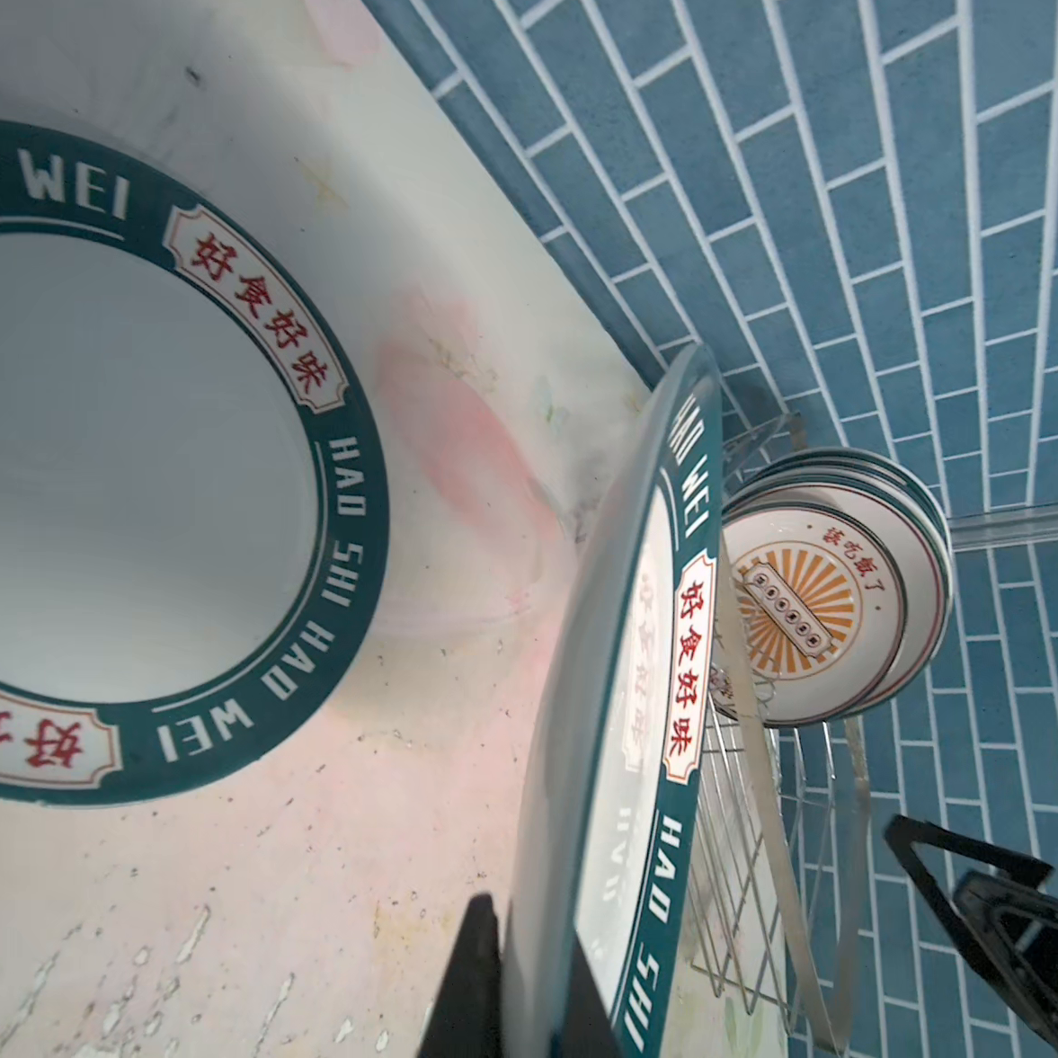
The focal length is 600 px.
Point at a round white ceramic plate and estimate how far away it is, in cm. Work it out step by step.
Location: (813, 565)
Opposite edges: (801, 502), (844, 709)
Size in pixels = sqrt((844 - 801)**2 + (709 - 502)**2) = 211 px
Real size ~ 16.2 cm
Distance = focal length * real size / size in pixels = 600 * 16.2 / 211 = 46.1 cm
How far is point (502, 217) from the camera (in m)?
0.404
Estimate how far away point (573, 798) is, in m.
0.073
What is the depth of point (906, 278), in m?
0.475
